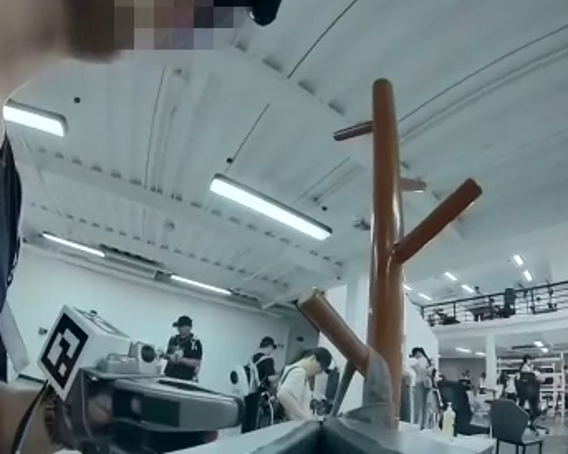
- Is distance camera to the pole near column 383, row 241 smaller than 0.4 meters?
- yes
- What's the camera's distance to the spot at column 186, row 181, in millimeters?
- approx. 2628 millimeters
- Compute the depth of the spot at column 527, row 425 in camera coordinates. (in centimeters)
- approx. 101.1 centimeters
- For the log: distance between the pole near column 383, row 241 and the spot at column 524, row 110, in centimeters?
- approx. 195.3 centimeters
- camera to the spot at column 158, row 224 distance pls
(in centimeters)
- approx. 348.9 centimeters
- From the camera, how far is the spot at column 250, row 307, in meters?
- approx. 4.381 meters
